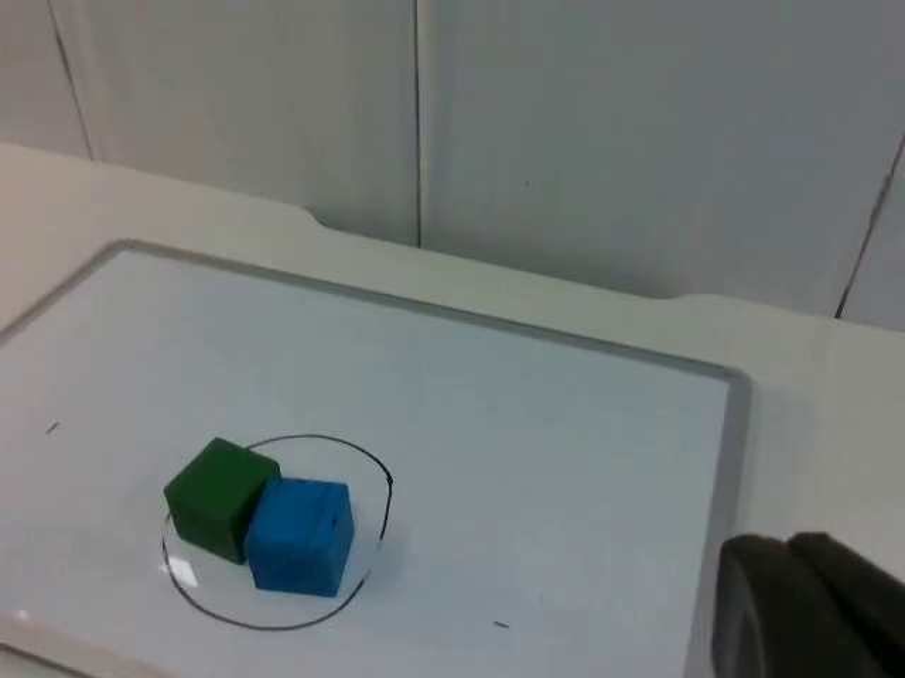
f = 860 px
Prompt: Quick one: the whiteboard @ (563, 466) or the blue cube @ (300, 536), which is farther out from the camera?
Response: the whiteboard

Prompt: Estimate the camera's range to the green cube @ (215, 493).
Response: 20.1 in

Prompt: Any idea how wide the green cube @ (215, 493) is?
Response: 2.0 in

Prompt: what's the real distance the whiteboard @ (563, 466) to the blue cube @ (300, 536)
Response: 7.9 in

